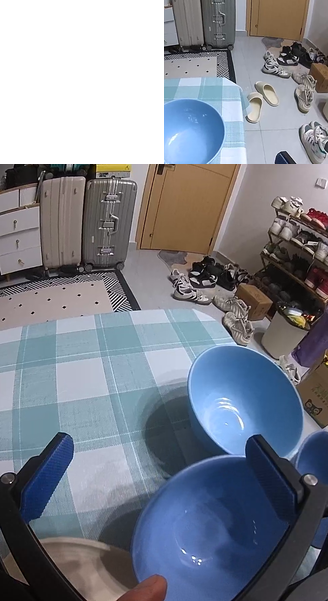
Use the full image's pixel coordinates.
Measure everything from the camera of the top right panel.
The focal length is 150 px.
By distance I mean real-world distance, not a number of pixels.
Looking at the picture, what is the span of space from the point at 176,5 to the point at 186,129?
1.633m

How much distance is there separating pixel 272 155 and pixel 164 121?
739mm

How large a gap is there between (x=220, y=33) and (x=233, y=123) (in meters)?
1.538

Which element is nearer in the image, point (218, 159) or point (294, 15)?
point (218, 159)

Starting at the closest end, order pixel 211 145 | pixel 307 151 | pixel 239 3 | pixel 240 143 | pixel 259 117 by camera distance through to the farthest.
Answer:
pixel 211 145 → pixel 240 143 → pixel 307 151 → pixel 259 117 → pixel 239 3

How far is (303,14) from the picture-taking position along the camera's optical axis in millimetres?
2244

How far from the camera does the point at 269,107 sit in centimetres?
115.1

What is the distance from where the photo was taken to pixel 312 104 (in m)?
1.240

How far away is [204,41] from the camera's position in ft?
6.025

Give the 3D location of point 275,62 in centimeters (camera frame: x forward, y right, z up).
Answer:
(161.2, 32.8, 21.8)

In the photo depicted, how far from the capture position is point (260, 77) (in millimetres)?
1469

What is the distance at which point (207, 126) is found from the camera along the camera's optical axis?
0.323m

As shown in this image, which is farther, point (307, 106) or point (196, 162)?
point (307, 106)

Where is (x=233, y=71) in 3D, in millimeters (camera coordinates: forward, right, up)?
(1489, -126, 102)

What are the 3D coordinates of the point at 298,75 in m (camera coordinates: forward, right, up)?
(1.479, 0.547, 0.085)

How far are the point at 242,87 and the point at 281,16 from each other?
5.325 feet

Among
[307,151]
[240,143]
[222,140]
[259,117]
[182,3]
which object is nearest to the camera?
[222,140]

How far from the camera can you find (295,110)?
1.157m

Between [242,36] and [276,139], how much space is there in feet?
5.935

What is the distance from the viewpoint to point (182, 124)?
33.0 centimetres

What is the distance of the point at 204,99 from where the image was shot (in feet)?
1.514

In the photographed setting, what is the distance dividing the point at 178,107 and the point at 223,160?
16.6 cm

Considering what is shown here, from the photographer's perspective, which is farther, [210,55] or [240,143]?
[210,55]
